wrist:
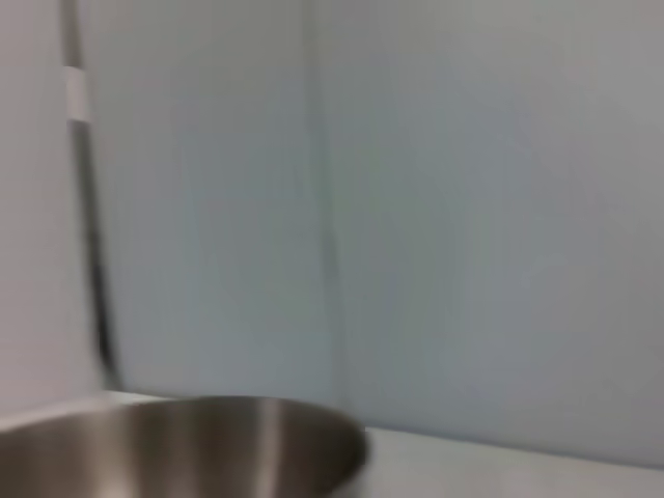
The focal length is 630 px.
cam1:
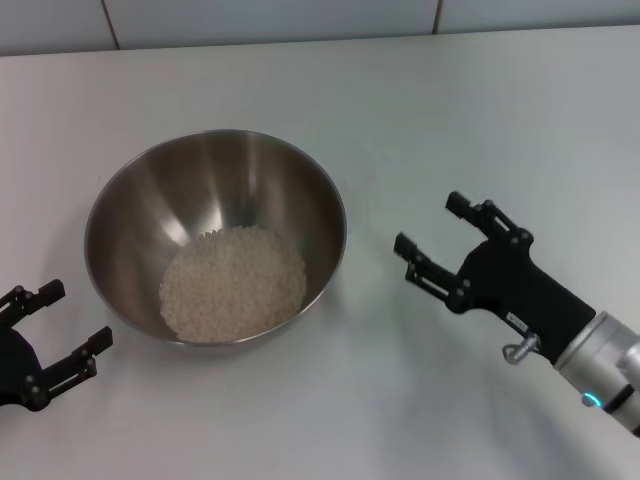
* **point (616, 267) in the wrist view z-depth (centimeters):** 50.5
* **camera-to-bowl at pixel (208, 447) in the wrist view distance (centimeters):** 37.8
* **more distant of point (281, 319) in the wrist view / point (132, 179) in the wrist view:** point (132, 179) in the wrist view
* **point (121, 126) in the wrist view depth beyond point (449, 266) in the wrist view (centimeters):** 23.5
